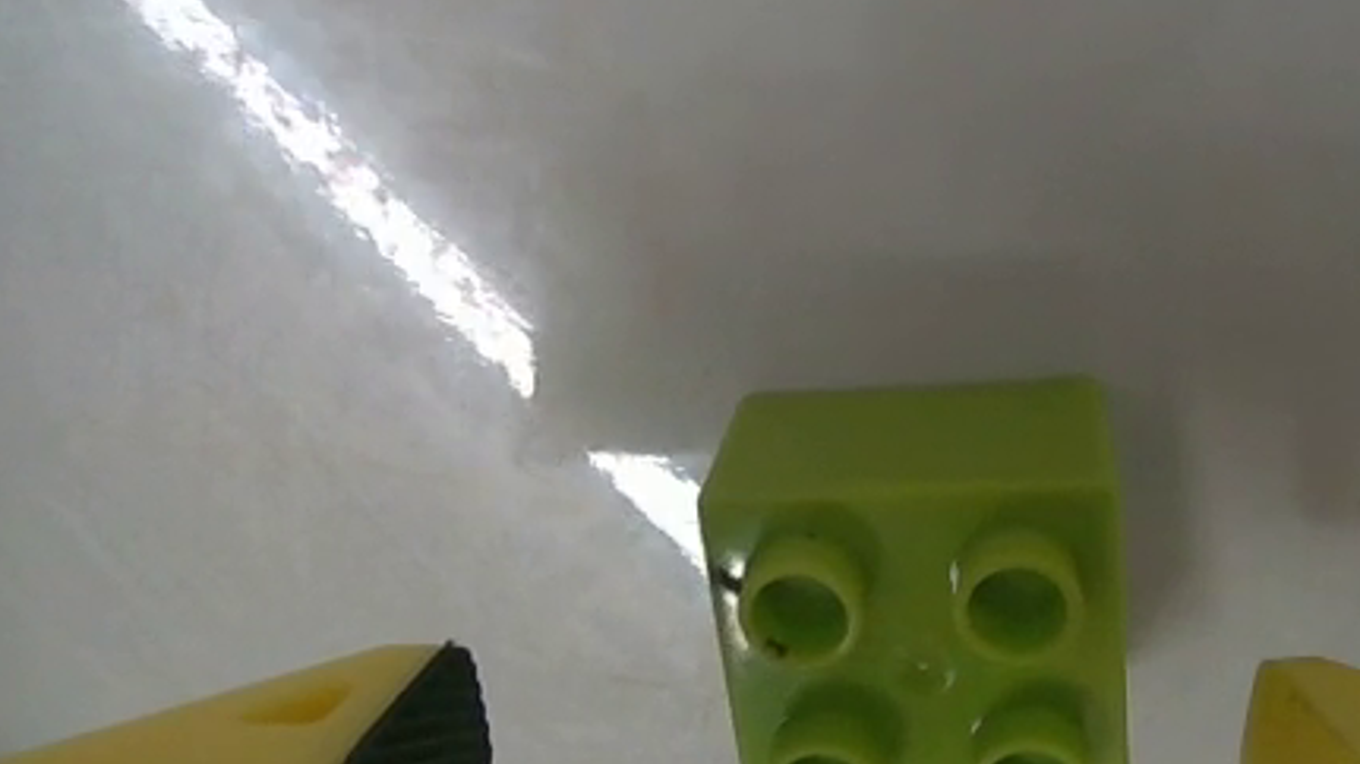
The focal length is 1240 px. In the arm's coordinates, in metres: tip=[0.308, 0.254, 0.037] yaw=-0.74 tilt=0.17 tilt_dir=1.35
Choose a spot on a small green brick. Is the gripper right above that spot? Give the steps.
Small green brick: pixel (916, 541)
Where the gripper would land: (863, 685)
Error right in the picture ≈ 0.003 m
Error up in the picture ≈ 0.013 m
Picture right, in the arm's axes = (cos(yaw), sin(yaw)) = (cos(-0.74), sin(-0.74)) = (0.738, -0.674)
Picture up, in the arm's axes = (-sin(yaw), cos(yaw)) = (0.674, 0.738)
Move = error right · picture right + error up · picture up = 0.003 · (0.738, -0.674) + 0.013 · (0.674, 0.738) = (0.011, 0.008) m
New position = tip + move = (0.308, 0.254) + (0.011, 0.008) = (0.319, 0.262) m
Distance to move = √(0.011² + 0.008²) = 0.014 m
Lined up (within 0.02 m)? 0.014 < 0.02, so yes
